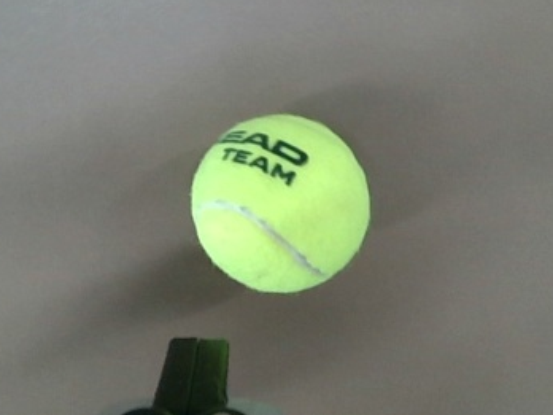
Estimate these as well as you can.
How wide must the gripper open to fit around the tennis ball @ x=282, y=204? I'd estimate 65 mm.
Depth estimate for the tennis ball @ x=282, y=204, please. Estimated at 204 mm.
